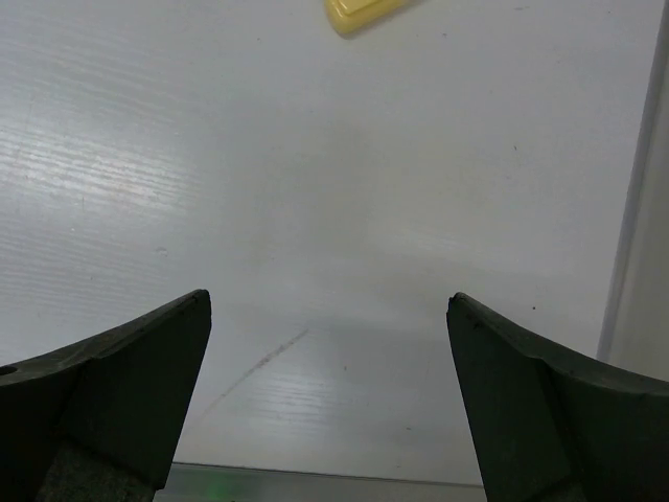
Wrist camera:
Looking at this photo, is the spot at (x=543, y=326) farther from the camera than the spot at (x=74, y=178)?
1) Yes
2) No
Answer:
1
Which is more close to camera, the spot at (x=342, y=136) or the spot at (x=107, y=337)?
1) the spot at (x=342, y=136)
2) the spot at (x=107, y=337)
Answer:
2
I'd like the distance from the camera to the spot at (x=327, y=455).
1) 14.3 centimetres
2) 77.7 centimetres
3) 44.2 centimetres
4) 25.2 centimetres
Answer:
4
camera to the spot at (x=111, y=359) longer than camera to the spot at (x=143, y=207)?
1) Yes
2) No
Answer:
2
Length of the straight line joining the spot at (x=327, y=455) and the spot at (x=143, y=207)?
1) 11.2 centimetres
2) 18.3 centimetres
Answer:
2
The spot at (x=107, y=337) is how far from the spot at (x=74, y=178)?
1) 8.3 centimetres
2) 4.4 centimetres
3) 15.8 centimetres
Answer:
3
